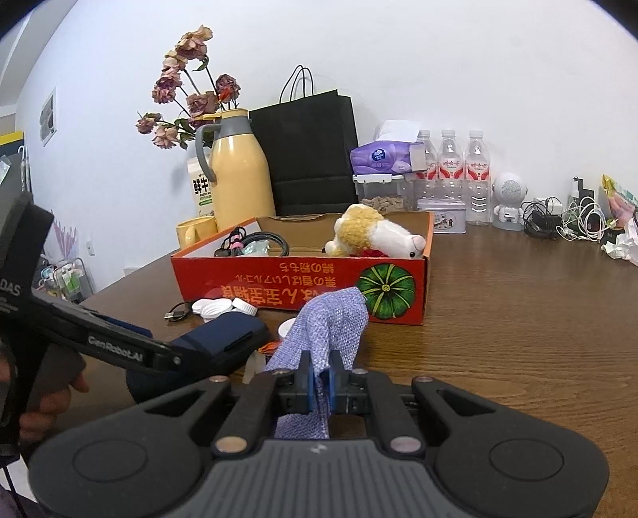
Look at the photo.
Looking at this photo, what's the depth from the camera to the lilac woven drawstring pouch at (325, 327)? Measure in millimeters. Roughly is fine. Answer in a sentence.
The lilac woven drawstring pouch at (325, 327) lies at roughly 152 mm from the camera.
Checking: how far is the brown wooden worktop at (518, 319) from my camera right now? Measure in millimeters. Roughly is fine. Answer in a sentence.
The z-distance from the camera to the brown wooden worktop at (518, 319) is 261 mm.
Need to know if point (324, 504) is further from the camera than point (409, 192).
no
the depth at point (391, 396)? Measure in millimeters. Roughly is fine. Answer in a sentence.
Point (391, 396) is at a depth of 80 mm.
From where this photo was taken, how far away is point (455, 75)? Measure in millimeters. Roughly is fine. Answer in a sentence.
Point (455, 75) lies at roughly 514 mm from the camera.
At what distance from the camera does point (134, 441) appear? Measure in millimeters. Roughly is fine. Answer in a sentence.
The z-distance from the camera to point (134, 441) is 49 mm.
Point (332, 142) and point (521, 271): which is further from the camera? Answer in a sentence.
Of point (332, 142) and point (521, 271), the one sitting further away is point (332, 142).
